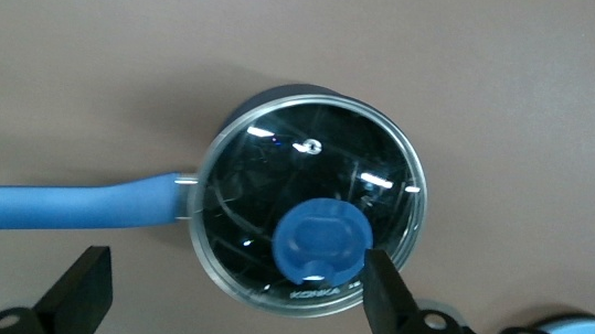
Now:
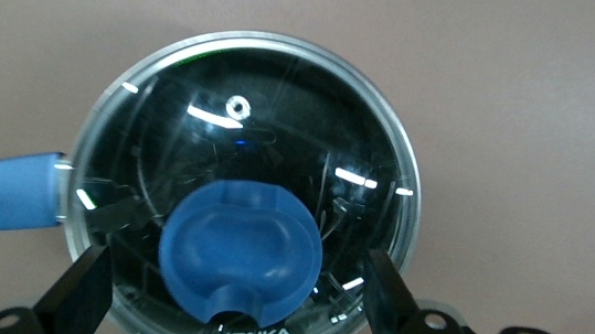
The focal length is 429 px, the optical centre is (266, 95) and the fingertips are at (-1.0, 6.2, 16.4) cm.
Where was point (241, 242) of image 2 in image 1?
[322, 235]
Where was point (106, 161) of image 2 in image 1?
[222, 180]
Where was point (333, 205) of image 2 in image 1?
[362, 201]
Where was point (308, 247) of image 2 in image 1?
[363, 238]
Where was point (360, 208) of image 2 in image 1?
[381, 204]
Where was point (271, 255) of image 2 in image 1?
[339, 243]
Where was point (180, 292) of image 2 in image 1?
[284, 266]
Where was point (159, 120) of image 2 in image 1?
[255, 155]
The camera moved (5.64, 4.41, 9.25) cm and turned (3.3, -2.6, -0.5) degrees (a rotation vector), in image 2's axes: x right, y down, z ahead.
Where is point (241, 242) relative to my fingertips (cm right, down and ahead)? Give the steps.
In image 1: (322, 235)
Lens distortion: small
Corrected for the turn = (322, 235) rotated by (-3.3, 2.6, 0.5) degrees = (342, 265)
Disparity in x = 342 − 241 = 101 px
Pixels from centre = 342 − 266 = 76 px
Depth = (focal length × move right − pixels from centre × move ahead) ÷ disparity = (429 × 5.64 − 76 × 9.25) ÷ 101 = (2419.56 − 703) ÷ 101 = 1716.56 ÷ 101 = 17.0 cm
Right of the camera = (x − centre x) × depth ÷ focal length = (241 − 266) × 17.0 ÷ 429 = -1.0 cm
Down from the camera = (y − centre y) × depth ÷ focal length = (242 − 95) × 17.0 ÷ 429 = 5.8 cm
From the fingertips = (right, down, depth) − fingertips = (-1.0, 5.8, 17.0) − (-1.0, 6.2, 16.4) = (0.0, -0.4, 0.6) cm
Between the fingers? maybe
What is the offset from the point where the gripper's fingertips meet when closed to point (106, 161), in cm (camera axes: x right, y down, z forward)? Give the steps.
In image 1: (222, 180)
Lens distortion: small
Corrected for the turn = (222, 180) rotated by (-3.3, 2.6, 0.5) degrees = (240, 205)
Disparity in x = 240 − 106 = 134 px
Pixels from centre = 240 − 266 = -26 px
Depth = (focal length × move right − pixels from centre × move ahead) ÷ disparity = (429 × 5.64 − (-26) × 9.25) ÷ 134 = (2419.56 − (-240.5)) ÷ 134 = 2660.06 ÷ 134 = 19.9 cm
Right of the camera = (x − centre x) × depth ÷ focal length = (106 − 266) × 19.9 ÷ 429 = -7.4 cm
Down from the camera = (y − centre y) × depth ÷ focal length = (161 − 95) × 19.9 ÷ 429 = 3.1 cm
From the fingertips = (right, down, depth) − fingertips = (-7.4, 3.1, 19.9) − (-1.0, 6.2, 16.4) = (-6.4, -3.1, 3.5) cm
Between the fingers? no
